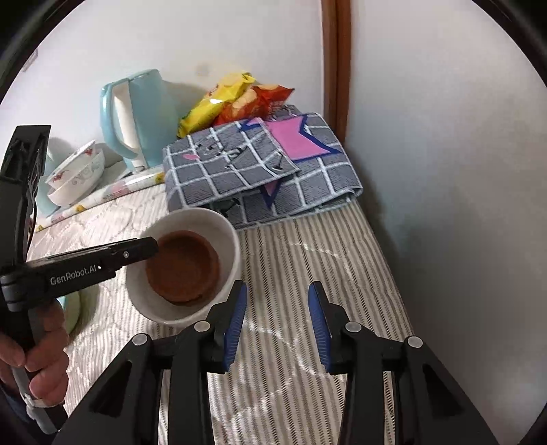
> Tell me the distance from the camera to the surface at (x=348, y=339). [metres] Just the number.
0.071
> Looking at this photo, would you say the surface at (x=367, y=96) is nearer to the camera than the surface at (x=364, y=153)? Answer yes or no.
Yes
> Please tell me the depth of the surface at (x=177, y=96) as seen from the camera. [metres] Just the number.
0.382
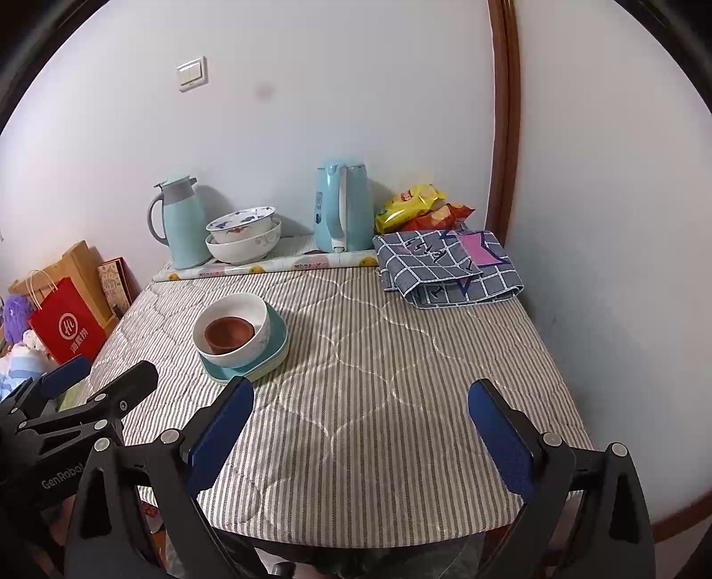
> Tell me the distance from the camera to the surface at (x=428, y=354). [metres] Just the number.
0.395
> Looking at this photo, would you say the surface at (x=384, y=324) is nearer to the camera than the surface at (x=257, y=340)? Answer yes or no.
No
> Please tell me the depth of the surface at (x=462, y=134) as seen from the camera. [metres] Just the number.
0.585
